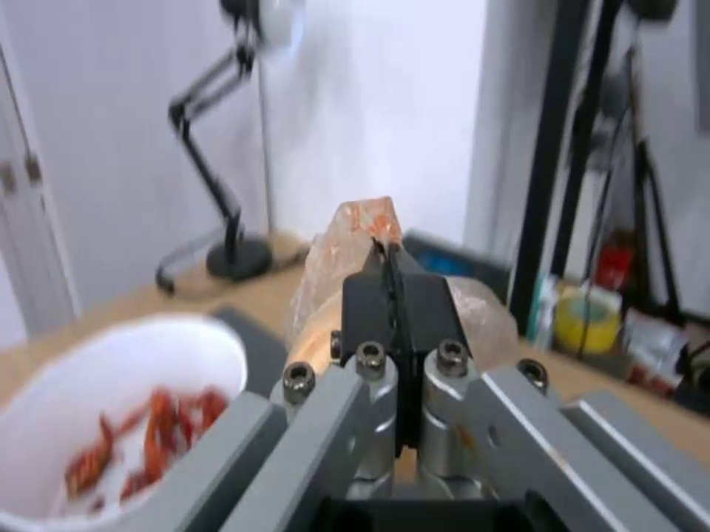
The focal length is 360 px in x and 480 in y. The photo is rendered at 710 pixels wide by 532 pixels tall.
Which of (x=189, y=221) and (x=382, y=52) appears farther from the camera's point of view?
(x=189, y=221)

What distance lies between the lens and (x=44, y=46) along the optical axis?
768 mm

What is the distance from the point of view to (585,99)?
1010 mm

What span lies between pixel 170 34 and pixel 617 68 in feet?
7.277

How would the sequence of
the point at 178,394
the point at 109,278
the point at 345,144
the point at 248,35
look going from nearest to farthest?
the point at 178,394
the point at 248,35
the point at 345,144
the point at 109,278

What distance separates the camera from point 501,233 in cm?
82.2

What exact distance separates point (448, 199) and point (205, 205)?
0.731 metres

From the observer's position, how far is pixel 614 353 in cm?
78.1

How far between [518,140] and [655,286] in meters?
1.991

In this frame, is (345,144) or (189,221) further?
(189,221)

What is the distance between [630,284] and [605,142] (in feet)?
2.772

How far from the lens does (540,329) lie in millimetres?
855

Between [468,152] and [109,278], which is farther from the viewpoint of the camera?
[109,278]

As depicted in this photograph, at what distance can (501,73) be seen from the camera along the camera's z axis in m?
0.637

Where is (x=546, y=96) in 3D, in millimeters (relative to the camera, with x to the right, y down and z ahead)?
(331, -222, 625)

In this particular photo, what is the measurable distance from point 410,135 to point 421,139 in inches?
0.86

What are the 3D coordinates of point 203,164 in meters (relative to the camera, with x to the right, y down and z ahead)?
(-0.335, -0.167, 0.784)

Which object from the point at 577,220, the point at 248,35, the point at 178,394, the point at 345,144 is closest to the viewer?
the point at 178,394

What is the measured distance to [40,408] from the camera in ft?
1.213

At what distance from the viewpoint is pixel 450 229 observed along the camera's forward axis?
66.9 cm

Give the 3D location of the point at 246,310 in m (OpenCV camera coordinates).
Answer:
(-0.211, 0.064, 0.686)

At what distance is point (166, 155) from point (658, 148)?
2.484 meters

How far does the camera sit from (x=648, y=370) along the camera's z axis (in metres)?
1.405
